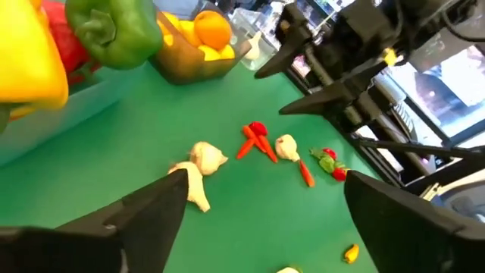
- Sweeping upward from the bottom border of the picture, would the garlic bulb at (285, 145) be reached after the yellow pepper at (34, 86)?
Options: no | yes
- no
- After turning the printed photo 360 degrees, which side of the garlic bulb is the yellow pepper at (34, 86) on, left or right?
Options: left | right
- left
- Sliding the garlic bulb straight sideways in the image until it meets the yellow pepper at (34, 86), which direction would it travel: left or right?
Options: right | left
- left
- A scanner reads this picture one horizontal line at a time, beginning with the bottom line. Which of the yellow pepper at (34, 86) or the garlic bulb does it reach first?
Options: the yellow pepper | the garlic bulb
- the garlic bulb
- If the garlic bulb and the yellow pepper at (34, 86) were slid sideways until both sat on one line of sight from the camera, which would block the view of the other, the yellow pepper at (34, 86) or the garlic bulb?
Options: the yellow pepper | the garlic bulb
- the yellow pepper
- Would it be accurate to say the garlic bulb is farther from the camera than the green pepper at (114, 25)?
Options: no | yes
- yes
